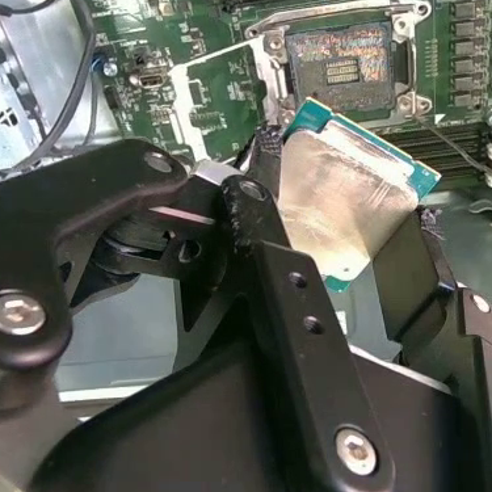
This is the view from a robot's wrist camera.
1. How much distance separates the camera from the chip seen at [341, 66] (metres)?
Roughly 0.298 metres from the viewpoint.
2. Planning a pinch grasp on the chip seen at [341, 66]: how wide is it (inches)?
2.2 inches, roughly.
